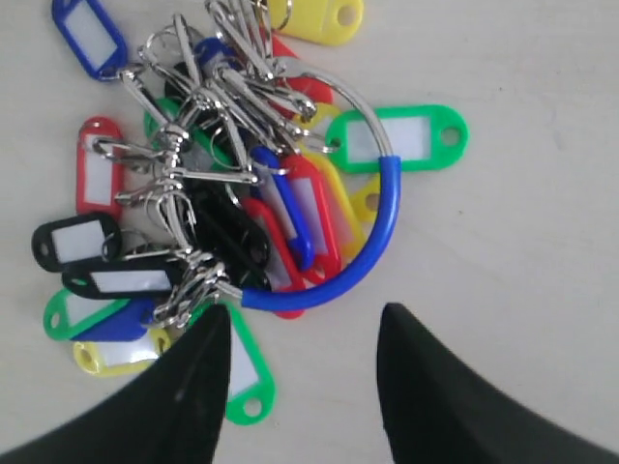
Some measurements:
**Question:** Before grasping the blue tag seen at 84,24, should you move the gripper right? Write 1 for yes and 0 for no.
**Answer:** 0

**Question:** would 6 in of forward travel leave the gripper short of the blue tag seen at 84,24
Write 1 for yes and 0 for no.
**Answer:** 0

